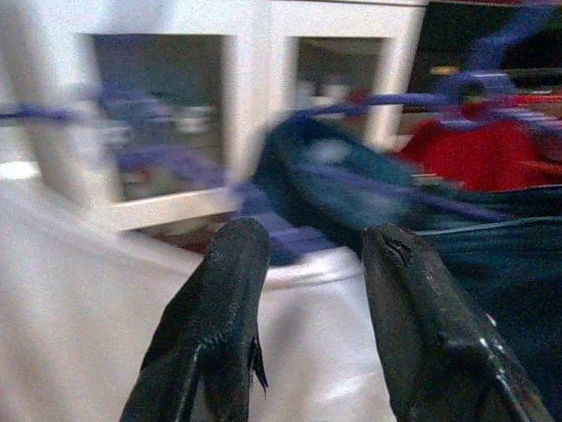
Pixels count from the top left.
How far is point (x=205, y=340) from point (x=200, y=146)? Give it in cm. 79.4 centimetres
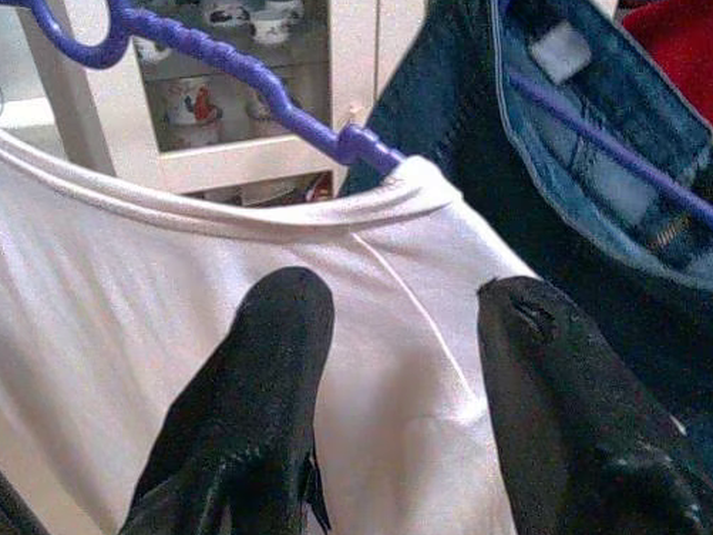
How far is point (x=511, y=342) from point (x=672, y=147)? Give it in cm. 22.7 centimetres
